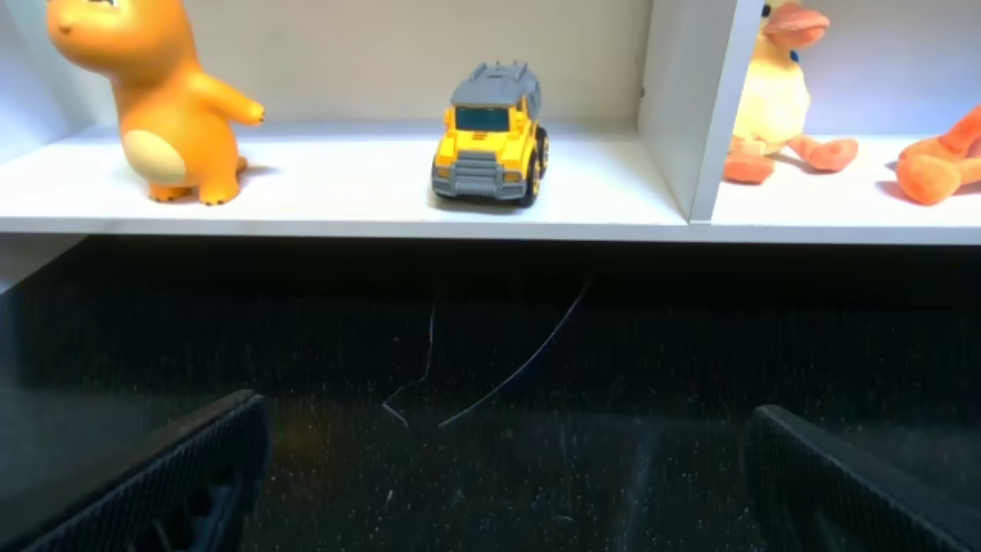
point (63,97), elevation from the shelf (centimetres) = 3.1
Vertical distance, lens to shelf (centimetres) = 14.3
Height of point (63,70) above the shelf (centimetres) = 5.2
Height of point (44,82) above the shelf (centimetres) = 4.8
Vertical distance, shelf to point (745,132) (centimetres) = 2.6
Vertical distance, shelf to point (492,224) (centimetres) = 0.0
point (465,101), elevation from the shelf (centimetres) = 6.0
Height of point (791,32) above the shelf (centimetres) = 8.3
